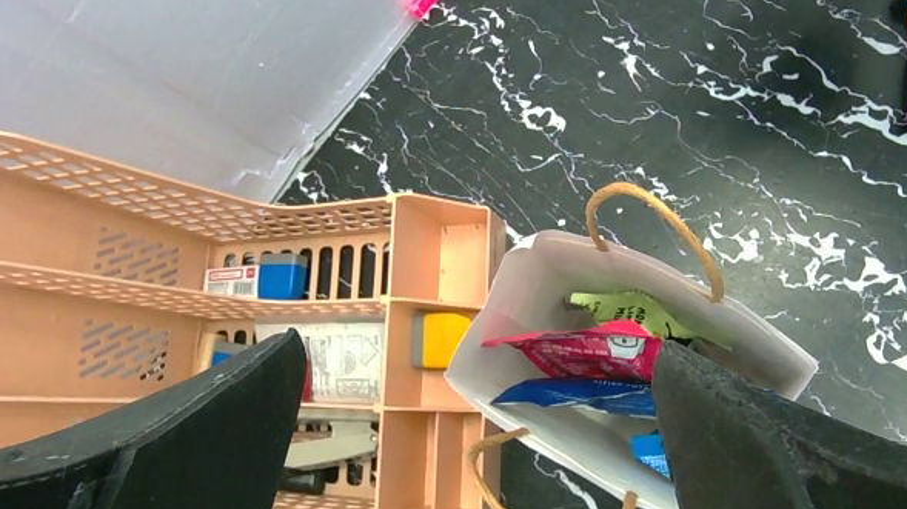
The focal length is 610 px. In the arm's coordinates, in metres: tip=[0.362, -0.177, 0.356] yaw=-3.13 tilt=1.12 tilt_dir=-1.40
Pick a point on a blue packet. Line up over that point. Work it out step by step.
Blue packet: pixel (624, 399)
Going straight down, the gripper lands at: (587, 381)
Error right in the image ≈ 0.019 m
Error up in the image ≈ -0.008 m
Image right, in the arm's axes = (cos(yaw), sin(yaw)) = (cos(-3.13), sin(-3.13)) = (-1.000, -0.012)
Image up, in the arm's axes = (-sin(yaw), cos(yaw)) = (0.012, -1.000)
Move = error right · image right + error up · image up = 0.019 · (-1.000, -0.012) + (-0.008) · (0.012, -1.000) = (-0.019, 0.008) m
Goal = tip + move = (0.362, -0.177) + (-0.019, 0.008) = (0.343, -0.169) m
Distance to move = √((-0.019)² + 0.008²) = 0.021 m
Lined up before the move (within 0.02 m)? 0.021 ≥ 0.02, so no
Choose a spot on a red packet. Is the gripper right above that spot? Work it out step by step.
Red packet: pixel (618, 349)
Going straight down, the gripper lands at: (587, 381)
Error right in the image ≈ 0.016 m
Error up in the image ≈ 0.016 m
Image right, in the arm's axes = (cos(yaw), sin(yaw)) = (cos(-3.13), sin(-3.13)) = (-1.000, -0.012)
Image up, in the arm's axes = (-sin(yaw), cos(yaw)) = (0.012, -1.000)
Move = error right · image right + error up · image up = 0.016 · (-1.000, -0.012) + 0.016 · (0.012, -1.000) = (-0.016, -0.016) m
Goal = tip + move = (0.362, -0.177) + (-0.016, -0.016) = (0.346, -0.193) m
Distance to move = √((-0.016)² + (-0.016)²) = 0.023 m
Lined up (within 0.02 m)? 0.023 ≥ 0.02, so no
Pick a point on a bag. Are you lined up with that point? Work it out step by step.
Bag: pixel (552, 265)
Going straight down, the gripper lands at: (587, 381)
Error right in the image ≈ -0.016 m
Error up in the image ≈ 0.062 m
Image right, in the arm's axes = (cos(yaw), sin(yaw)) = (cos(-3.13), sin(-3.13)) = (-1.000, -0.012)
Image up, in the arm's axes = (-sin(yaw), cos(yaw)) = (0.012, -1.000)
Move = error right · image right + error up · image up = -0.016 · (-1.000, -0.012) + 0.062 · (0.012, -1.000) = (0.017, -0.062) m
Goal = tip + move = (0.362, -0.177) + (0.017, -0.062) = (0.379, -0.239) m
Distance to move = √(0.017² + (-0.062)²) = 0.064 m
Lined up (within 0.02 m)? 0.064 ≥ 0.02, so no
